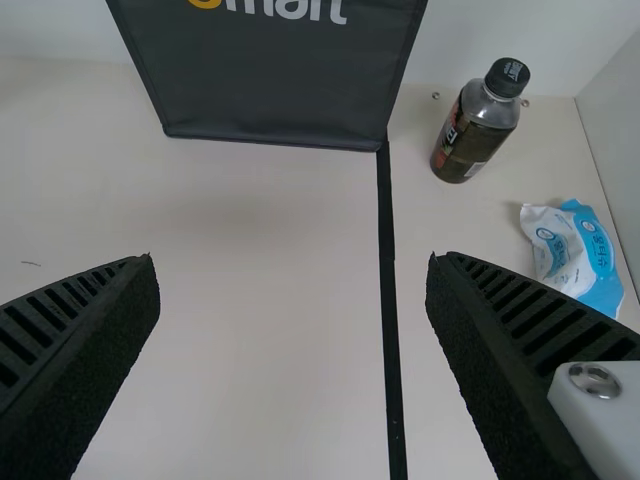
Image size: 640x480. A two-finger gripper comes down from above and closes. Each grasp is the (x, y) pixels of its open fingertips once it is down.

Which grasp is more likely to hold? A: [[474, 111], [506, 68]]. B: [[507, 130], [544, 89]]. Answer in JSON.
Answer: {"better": "A", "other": "slips"}

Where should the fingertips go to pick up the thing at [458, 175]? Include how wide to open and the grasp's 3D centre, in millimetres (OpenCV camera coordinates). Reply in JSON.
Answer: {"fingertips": [[461, 68], [536, 96]], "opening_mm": 86, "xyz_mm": [194, -171, 424]}

